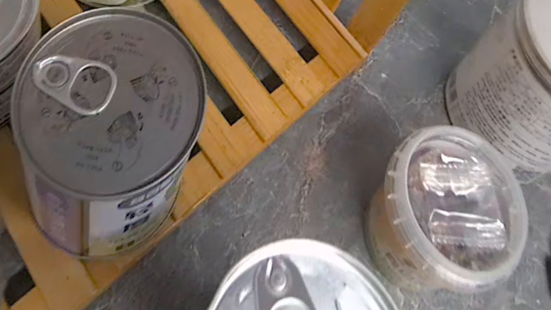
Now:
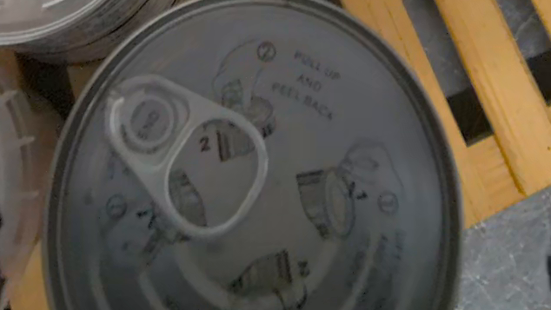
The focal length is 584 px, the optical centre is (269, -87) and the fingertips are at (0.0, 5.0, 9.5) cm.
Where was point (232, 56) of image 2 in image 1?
[92, 40]
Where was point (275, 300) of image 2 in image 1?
[128, 130]
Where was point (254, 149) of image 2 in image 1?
[109, 75]
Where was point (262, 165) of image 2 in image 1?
[114, 81]
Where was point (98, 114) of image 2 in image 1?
[29, 77]
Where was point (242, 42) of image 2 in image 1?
[95, 33]
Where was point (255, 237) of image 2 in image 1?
[115, 109]
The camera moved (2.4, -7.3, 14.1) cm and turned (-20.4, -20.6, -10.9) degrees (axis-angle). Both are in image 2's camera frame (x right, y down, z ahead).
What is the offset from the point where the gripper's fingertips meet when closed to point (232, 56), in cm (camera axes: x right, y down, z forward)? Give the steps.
In image 1: (92, 40)
Lens distortion: small
Corrected for the turn = (92, 40) rotated by (20.4, 20.6, 10.9) degrees = (308, -187)
Parallax in y = -187 - 56 = -243 px
Pixels from centre = -187 - (-87) = -100 px
Depth = (focal length * move down - pixels from centre * move ahead) / parallax = (584 * (-7.3) - (-100) * 14.1) / (-243) = (-4263.2 - (-1410)) / (-243) = -2853.2 / (-243) = 11.7 cm
Right of the camera: about -0.7 cm
Down from the camera: about 2.7 cm
From the fingertips = (right, down, depth) - fingertips = (-0.7, 2.7, 11.7) - (0.0, 5.0, 9.5) = (-0.7, -2.3, 2.2) cm
Is that point where the fingertips would close? no
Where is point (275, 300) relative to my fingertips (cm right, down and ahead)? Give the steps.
In image 1: (128, 130)
Lens distortion: small
Corrected for the turn = (128, 130) rotated by (20.4, 20.6, 10.9) degrees = (328, -99)
Parallax in y = -99 - 300 = -399 px
Pixels from centre = -99 - (-87) = -12 px
Depth = (focal length * move down - pixels from centre * move ahead) / parallax = (584 * (-7.3) - (-12) * 14.1) / (-399) = (-4263.2 - (-169.2)) / (-399) = -4094 / (-399) = 10.3 cm
Right of the camera: about 0.1 cm
Down from the camera: about 6.4 cm
From the fingertips = (right, down, depth) - fingertips = (0.1, 6.4, 10.3) - (0.0, 5.0, 9.5) = (0.1, 1.4, 0.8) cm
Is that point where the fingertips would close? maybe
